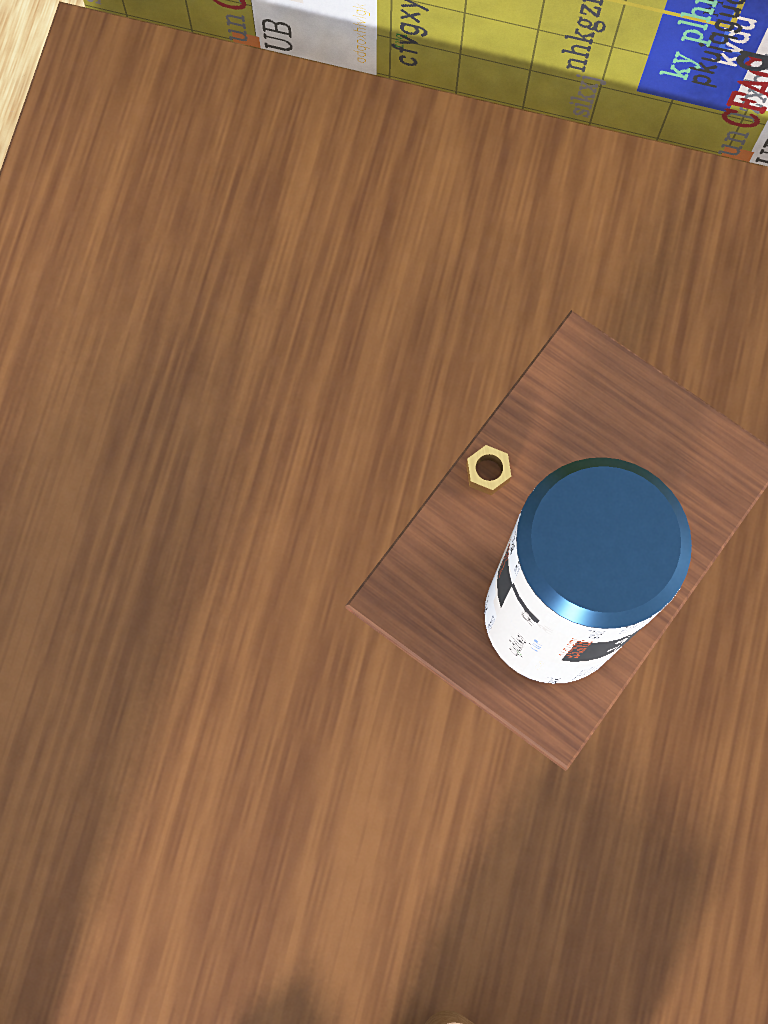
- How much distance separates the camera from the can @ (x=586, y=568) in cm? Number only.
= 43.7
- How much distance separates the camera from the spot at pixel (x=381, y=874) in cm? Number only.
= 79.3
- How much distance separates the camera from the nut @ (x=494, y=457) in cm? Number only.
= 57.9
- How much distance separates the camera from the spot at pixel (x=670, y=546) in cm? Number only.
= 43.9
